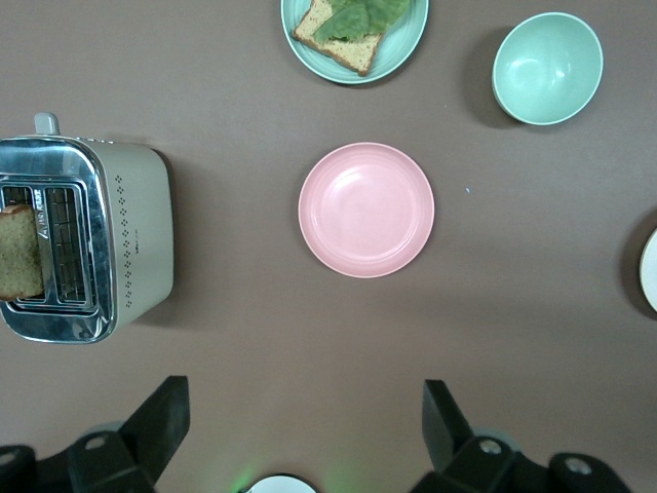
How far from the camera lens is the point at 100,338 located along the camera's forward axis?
0.492 m

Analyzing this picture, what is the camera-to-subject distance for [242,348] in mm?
662

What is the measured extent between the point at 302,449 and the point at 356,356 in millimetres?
199

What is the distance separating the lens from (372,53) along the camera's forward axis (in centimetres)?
54.6

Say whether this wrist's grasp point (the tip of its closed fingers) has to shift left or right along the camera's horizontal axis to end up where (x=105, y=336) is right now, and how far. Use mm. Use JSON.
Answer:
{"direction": "left", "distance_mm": 273}

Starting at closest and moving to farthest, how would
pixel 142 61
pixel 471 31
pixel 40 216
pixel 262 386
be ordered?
pixel 40 216 → pixel 471 31 → pixel 142 61 → pixel 262 386

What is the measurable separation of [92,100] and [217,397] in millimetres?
518

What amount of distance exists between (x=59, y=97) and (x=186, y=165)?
22.0 centimetres

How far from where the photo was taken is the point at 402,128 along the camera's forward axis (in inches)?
22.89

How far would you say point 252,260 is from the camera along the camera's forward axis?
2.079 ft

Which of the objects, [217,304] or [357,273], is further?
[217,304]

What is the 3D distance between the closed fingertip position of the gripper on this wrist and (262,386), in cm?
54.6

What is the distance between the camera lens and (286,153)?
600 millimetres

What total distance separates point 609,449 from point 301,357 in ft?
1.727

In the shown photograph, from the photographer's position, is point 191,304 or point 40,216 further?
point 191,304

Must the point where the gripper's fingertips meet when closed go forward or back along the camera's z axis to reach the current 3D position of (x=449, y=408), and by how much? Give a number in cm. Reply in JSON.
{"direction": "back", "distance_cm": 3.8}

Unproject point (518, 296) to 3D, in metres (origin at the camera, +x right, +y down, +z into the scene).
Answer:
(0.290, 0.070, 0.614)

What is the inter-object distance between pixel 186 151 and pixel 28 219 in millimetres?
232

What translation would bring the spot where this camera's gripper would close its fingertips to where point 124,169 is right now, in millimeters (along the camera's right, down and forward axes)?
(-247, -163, 328)

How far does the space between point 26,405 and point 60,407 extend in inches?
2.48

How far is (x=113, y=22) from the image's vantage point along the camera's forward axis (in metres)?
0.579

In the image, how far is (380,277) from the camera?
62.5 cm

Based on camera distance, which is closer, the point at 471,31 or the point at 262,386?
the point at 471,31

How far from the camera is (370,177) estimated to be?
1.953 feet

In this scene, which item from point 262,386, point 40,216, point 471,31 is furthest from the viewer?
point 262,386

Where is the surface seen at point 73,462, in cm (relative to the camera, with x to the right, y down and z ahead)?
(-6.4, 5.2, 9.8)

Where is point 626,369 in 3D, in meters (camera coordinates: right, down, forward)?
(0.465, 0.187, 0.622)
